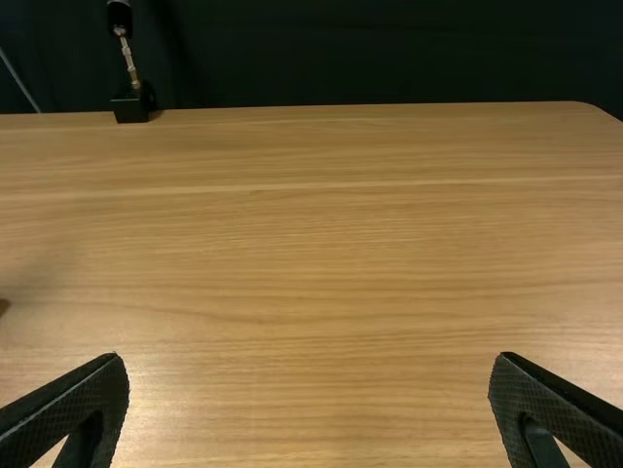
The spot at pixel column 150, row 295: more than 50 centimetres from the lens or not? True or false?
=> False.
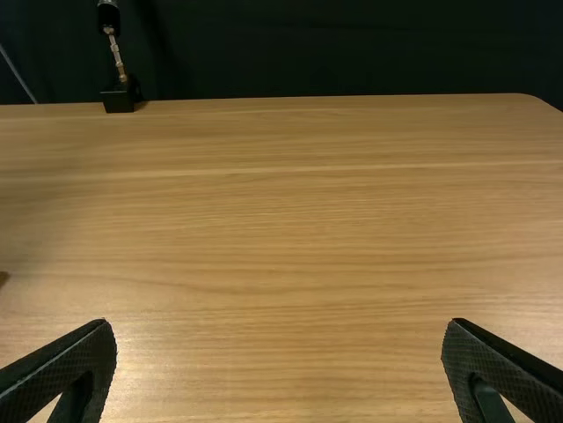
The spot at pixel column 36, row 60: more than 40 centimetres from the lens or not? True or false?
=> True.
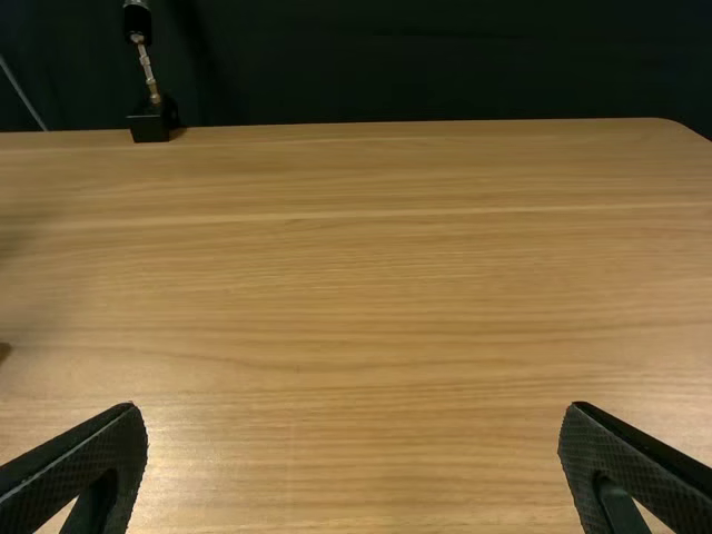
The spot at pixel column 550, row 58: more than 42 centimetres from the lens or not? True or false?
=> True.
